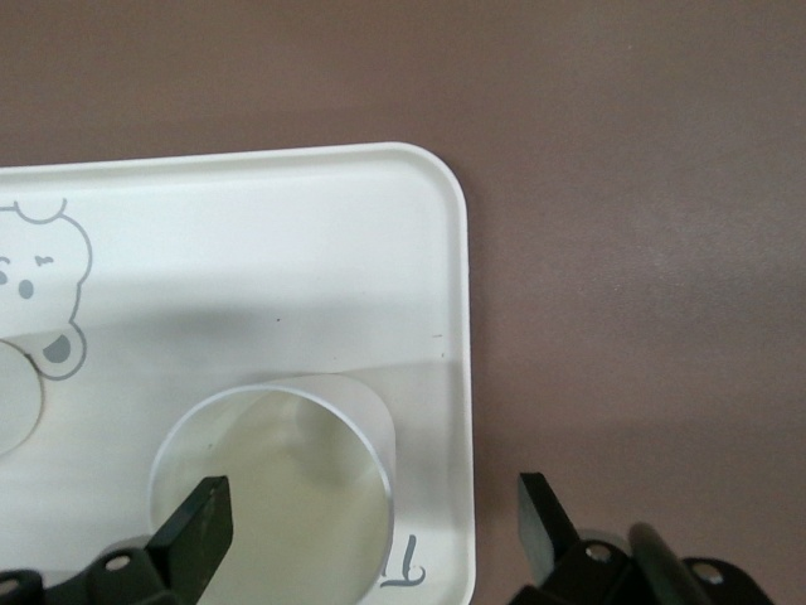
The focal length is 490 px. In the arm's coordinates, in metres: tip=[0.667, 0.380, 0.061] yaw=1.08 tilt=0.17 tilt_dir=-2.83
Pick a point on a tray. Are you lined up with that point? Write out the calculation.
Tray: at (231, 270)
Spot straight below the gripper: (387, 456)
Error right in the image: about -0.078 m
Error up in the image: about 0.076 m
Image right, in the arm's axes = (cos(yaw), sin(yaw)) = (cos(1.08), sin(1.08)) = (0.471, 0.882)
Image up, in the arm's axes = (-sin(yaw), cos(yaw)) = (-0.882, 0.471)
Move = error right * image right + error up * image up = -0.078 * (0.471, 0.882) + 0.076 * (-0.882, 0.471) = (-0.104, -0.033) m
Target = tip + move = (0.667, 0.380) + (-0.104, -0.033) = (0.563, 0.347) m
Distance to move = sqrt((-0.104)^2 + (-0.033)^2) = 0.109 m
Lined up (within 0.02 m)? 0.109 >= 0.02, so no
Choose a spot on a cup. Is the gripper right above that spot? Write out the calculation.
Cup: at (304, 446)
Spot straight below the gripper: (387, 456)
Error right in the image: about -0.043 m
Error up in the image: about -0.005 m (measured parallel to the ground, though from here the point appears above the landing spot)
Image right, in the arm's axes = (cos(yaw), sin(yaw)) = (cos(1.08), sin(1.08)) = (0.471, 0.882)
Image up, in the arm's axes = (-sin(yaw), cos(yaw)) = (-0.882, 0.471)
Move = error right * image right + error up * image up = -0.043 * (0.471, 0.882) + (-0.005) * (-0.882, 0.471) = (-0.016, -0.040) m
Target = tip + move = (0.667, 0.380) + (-0.016, -0.040) = (0.651, 0.340) m
Distance to move = sqrt((-0.016)^2 + (-0.040)^2) = 0.043 m
Lined up (within 0.02 m)? 0.043 >= 0.02, so no
